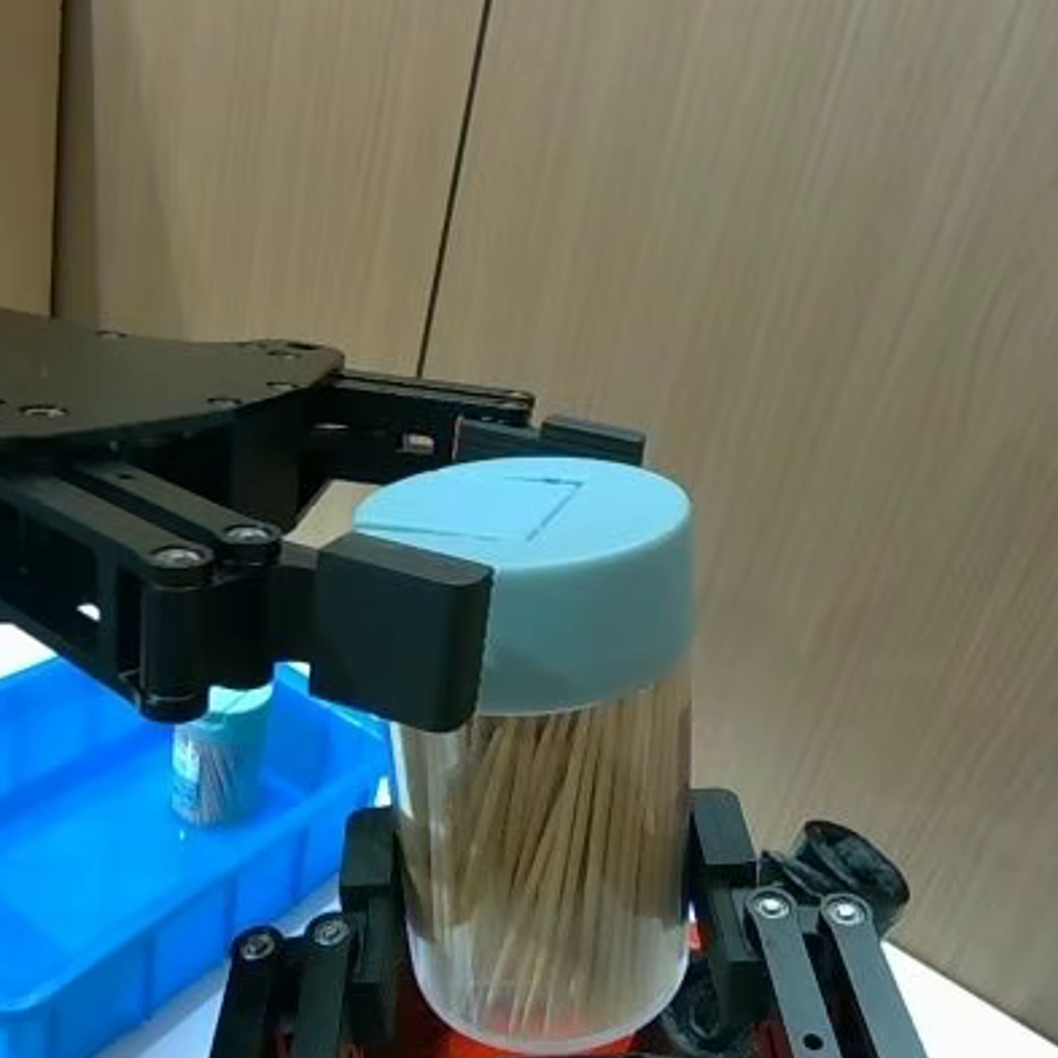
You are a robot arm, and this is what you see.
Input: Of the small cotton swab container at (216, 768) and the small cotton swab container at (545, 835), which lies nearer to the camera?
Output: The small cotton swab container at (545, 835)
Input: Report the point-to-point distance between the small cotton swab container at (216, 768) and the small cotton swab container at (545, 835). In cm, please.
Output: About 46.8 cm
